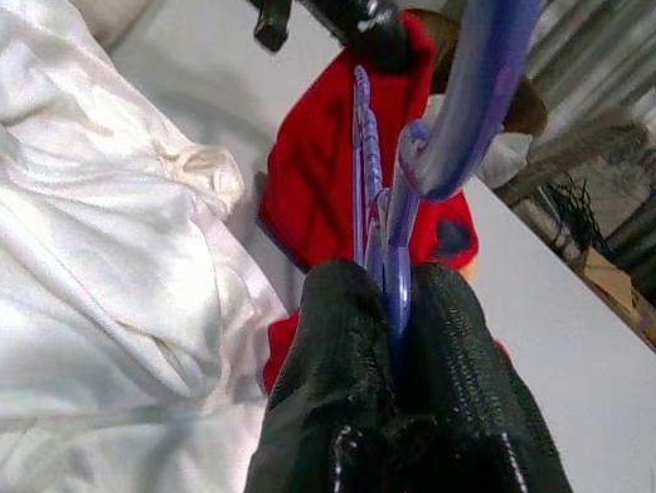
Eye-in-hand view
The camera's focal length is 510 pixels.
The z-distance from the camera to point (268, 207) is thirty-one centimetres.
From where the picture was taken, point (283, 174) is about twenty-nine centimetres away.
Between point (307, 257) and point (611, 134), the one that lies farther from the camera is point (611, 134).
